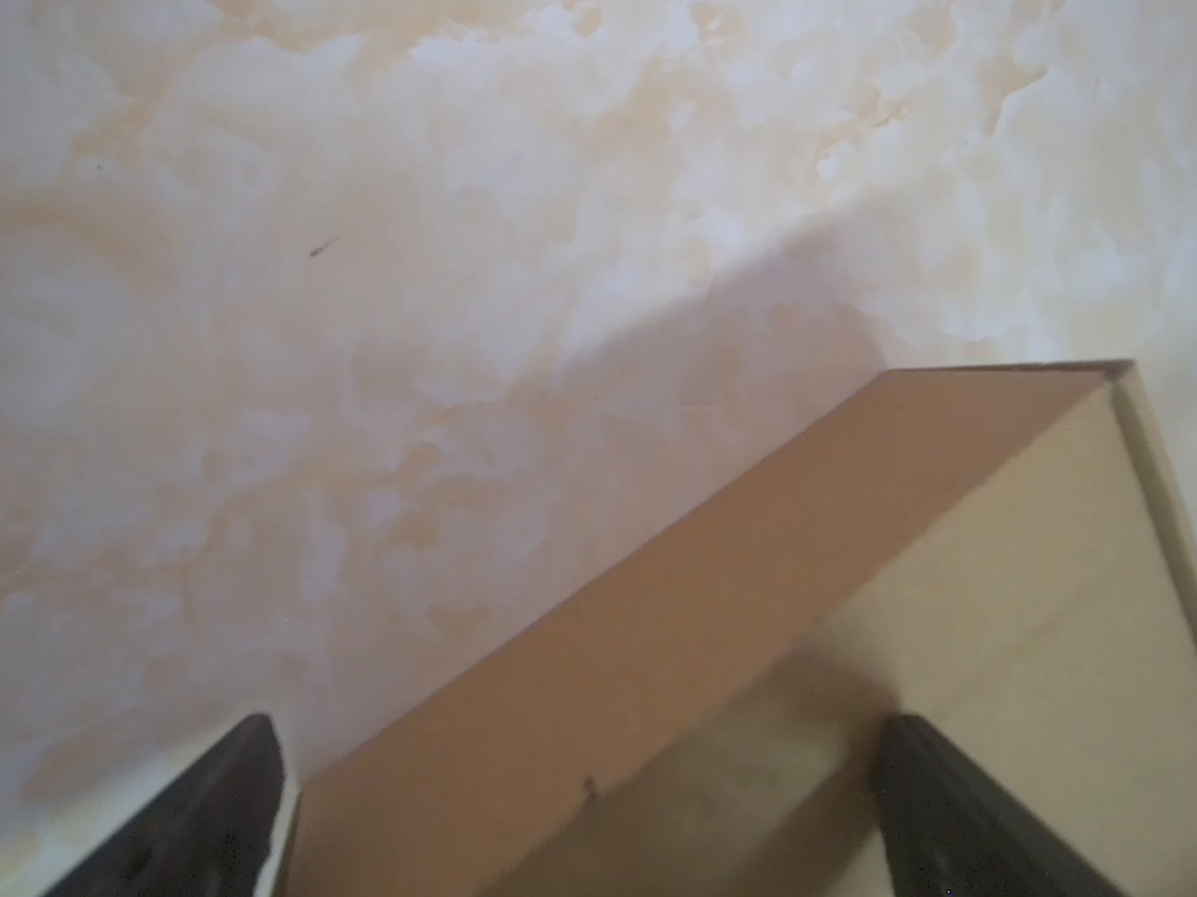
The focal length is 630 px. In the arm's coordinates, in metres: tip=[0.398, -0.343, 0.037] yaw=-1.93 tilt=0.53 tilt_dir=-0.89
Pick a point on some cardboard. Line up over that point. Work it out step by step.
Cardboard: at (618, 794)
Going straight down, the gripper lands at: (568, 756)
Error right in the image ≈ 0.002 m
Error up in the image ≈ 0.004 m
Image right, in the arm's axes = (cos(yaw), sin(yaw)) = (cos(-1.93), sin(-1.93)) = (-0.352, -0.936)
Image up, in the arm's axes = (-sin(yaw), cos(yaw)) = (0.936, -0.352)
Move = error right × image right + error up × image up = 0.002 × (-0.352, -0.936) + 0.004 × (0.936, -0.352) = (0.003, -0.003) m
Target = tip + move = (0.398, -0.343) + (0.003, -0.003) = (0.401, -0.346) m
Distance to move = √(0.003² + (-0.003)²) = 0.004 m
Lined up before the move (within 0.02 m)? 0.004 < 0.02, so yes
